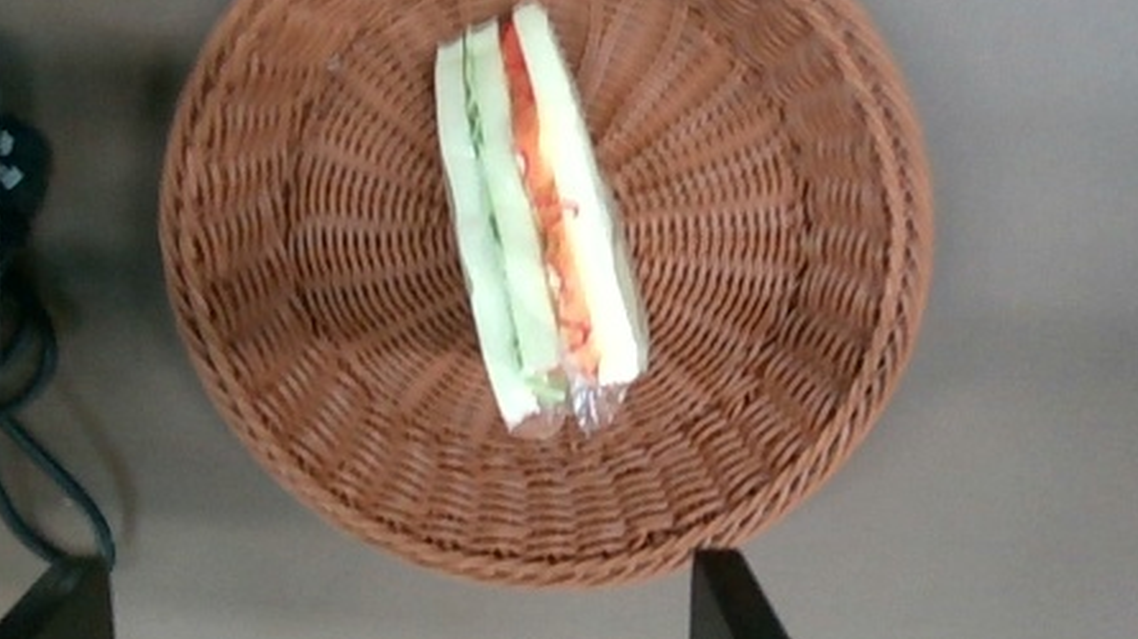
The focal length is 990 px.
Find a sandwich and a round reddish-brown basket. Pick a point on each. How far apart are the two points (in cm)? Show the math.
Sandwich: pixel (538, 215), depth ≈ 33.2 cm
Round reddish-brown basket: pixel (781, 126), depth ≈ 40.1 cm
Gap across the image ≈ 10.6 cm
Depth gap = 40.1 − 33.2 = 6.9 cm
Distance = √(gap across the image² + depth gap²) = √(10.6² + 6.9²) = 12.6 cm
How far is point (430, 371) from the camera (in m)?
0.444
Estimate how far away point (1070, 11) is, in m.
0.393
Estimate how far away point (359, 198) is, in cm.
42.0
